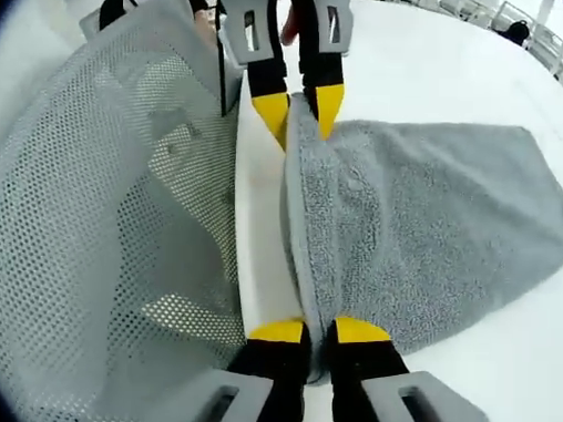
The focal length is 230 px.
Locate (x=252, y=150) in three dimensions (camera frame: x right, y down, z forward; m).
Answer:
(-0.028, -0.057, 0.216)

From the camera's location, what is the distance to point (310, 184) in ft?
0.471

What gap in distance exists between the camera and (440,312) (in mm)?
116

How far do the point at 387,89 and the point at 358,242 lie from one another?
0.215m

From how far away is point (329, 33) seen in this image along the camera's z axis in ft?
0.384

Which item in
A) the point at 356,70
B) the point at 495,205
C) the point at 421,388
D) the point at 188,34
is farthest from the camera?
the point at 356,70

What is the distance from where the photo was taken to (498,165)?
0.159m

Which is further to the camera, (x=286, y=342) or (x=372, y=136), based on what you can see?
(x=372, y=136)

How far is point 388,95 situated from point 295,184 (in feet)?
0.638

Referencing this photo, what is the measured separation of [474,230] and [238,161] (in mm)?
212

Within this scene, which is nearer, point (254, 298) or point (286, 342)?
point (286, 342)

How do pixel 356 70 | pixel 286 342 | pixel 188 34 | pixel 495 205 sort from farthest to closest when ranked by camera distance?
pixel 356 70 → pixel 188 34 → pixel 495 205 → pixel 286 342

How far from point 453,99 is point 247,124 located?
273mm

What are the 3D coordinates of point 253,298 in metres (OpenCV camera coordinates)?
(-0.021, 0.062, 0.158)

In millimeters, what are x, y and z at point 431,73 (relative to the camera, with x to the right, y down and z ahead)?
(220, -214, 257)

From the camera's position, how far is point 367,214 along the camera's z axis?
0.487 feet

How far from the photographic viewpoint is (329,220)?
0.137 meters

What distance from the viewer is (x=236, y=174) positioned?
205 mm

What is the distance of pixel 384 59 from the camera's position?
0.278m

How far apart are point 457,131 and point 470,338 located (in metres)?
0.200

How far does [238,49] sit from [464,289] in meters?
0.216

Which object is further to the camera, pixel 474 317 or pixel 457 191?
pixel 457 191

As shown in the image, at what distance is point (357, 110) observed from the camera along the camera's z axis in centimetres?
22.7
